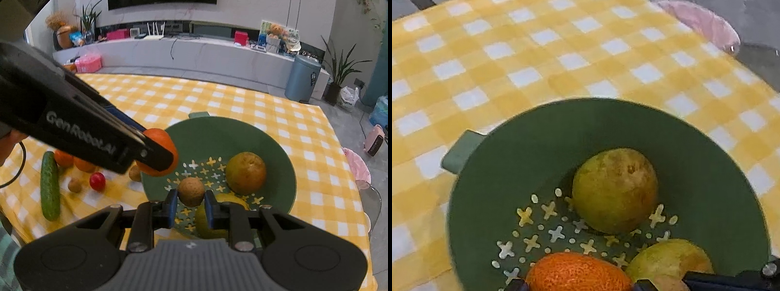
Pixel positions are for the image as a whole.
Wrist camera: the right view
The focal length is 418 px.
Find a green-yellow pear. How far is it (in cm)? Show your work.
Location: (615, 190)
Edges: (583, 220), (648, 160)
Span in the image = √((648 - 583)² + (220 - 160)²) = 88 px
True span ≈ 6.2 cm
Distance = focal length × true span / span in the image = 418 × 6.2 / 88 = 29.4 cm
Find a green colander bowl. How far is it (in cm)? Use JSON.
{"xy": [695, 148], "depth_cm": 29.4}
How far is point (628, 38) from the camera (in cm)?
48.4
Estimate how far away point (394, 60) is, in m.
0.414
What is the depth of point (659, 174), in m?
0.316
